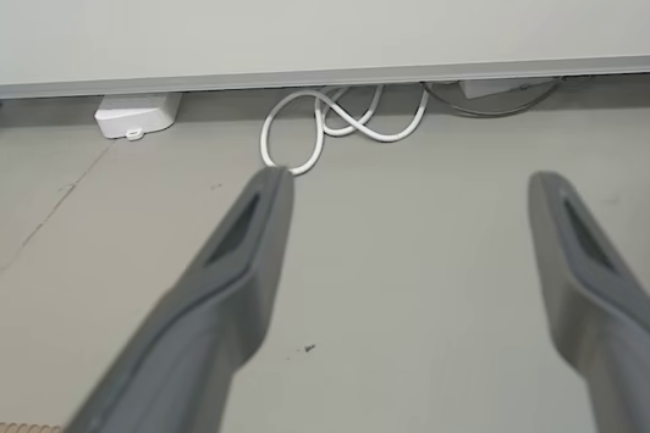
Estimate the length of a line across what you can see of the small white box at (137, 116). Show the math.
Physical size ≈ 10.0 cm
Edges: (95, 119), (176, 114)
Size in pixels = √((176 − 95)² + (119 − 114)²) = 81 px
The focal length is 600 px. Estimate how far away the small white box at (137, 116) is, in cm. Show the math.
Distance from the camera = focal length × physical size ÷ size in pixels = 600 × 10.0 ÷ 81 = 74.1 cm
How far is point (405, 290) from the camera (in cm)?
52.5
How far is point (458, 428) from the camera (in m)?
0.429
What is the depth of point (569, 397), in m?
0.435
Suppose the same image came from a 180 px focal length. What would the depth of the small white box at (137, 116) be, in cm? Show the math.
Distance from the camera = focal length × physical size ÷ size in pixels = 180 × 10.0 ÷ 81 = 22.2 cm
